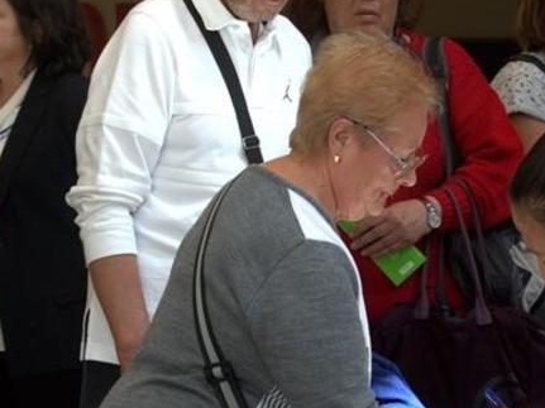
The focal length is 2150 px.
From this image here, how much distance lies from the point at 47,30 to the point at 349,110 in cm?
207

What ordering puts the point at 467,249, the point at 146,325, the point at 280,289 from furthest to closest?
1. the point at 467,249
2. the point at 146,325
3. the point at 280,289

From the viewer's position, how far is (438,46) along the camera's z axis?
5.13 meters

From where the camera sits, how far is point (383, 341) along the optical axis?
469 cm

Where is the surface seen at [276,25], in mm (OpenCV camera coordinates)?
(8, -362, 4371)

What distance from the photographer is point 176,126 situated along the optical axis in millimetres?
4131

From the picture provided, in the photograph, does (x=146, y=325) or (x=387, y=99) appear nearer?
(x=387, y=99)

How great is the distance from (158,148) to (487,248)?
1.04 m

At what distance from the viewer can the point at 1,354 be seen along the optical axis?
198 inches

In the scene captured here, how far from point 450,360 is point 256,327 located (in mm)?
1621

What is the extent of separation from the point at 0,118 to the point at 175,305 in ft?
6.66

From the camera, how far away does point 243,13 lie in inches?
166

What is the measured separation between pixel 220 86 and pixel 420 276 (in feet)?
2.76

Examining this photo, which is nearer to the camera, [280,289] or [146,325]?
[280,289]

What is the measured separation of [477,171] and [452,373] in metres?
0.53

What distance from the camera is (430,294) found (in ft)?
15.6

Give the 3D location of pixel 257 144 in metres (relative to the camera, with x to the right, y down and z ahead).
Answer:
(-0.03, -0.11, 4.15)

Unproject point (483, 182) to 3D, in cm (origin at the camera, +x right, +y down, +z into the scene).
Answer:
(48, -5, 491)

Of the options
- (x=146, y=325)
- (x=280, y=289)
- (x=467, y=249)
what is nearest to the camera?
(x=280, y=289)

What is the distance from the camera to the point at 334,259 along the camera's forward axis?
3.09m

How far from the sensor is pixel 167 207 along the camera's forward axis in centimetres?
415

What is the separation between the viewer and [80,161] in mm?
4183

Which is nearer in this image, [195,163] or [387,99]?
[387,99]
